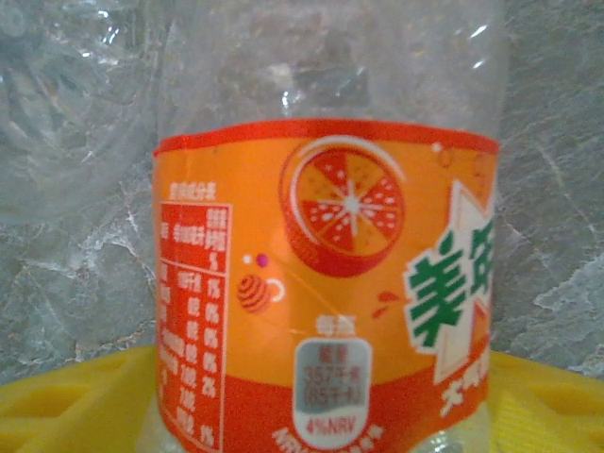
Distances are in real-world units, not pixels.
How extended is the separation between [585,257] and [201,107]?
103 millimetres

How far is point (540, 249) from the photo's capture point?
0.305 ft

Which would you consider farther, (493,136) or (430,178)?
(493,136)

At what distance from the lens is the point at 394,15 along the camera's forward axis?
8.3cm

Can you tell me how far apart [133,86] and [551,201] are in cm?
11.0

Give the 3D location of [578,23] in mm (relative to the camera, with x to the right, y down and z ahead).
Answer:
(63, -46, 85)

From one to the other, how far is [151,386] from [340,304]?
0.193 feet

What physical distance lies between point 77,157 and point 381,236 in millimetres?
93

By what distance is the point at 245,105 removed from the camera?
0.085 metres

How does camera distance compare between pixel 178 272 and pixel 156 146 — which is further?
pixel 156 146

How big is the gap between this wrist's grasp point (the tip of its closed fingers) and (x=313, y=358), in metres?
0.057

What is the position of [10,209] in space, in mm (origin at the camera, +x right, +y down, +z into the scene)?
(-83, -4, 103)

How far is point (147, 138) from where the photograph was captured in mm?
97

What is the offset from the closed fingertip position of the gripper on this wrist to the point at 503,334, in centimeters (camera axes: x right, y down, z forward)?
(5.2, -0.6, 0.4)

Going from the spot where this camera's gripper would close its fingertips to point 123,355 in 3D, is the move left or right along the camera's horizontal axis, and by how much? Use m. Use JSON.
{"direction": "left", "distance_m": 0.042}

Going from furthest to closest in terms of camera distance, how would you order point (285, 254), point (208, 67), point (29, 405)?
point (208, 67) > point (29, 405) > point (285, 254)

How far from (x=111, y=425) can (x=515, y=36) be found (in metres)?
0.118

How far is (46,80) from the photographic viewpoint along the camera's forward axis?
0.316ft

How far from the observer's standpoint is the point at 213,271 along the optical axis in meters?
0.044

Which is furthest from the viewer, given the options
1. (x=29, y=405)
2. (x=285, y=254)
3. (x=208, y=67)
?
(x=208, y=67)

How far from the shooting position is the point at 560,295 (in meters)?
0.094

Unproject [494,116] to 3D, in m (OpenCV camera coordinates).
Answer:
(0.046, -0.026, 0.089)

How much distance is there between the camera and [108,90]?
9.5 centimetres

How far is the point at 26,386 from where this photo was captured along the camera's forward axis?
6.9cm

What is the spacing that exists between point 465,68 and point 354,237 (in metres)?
0.069
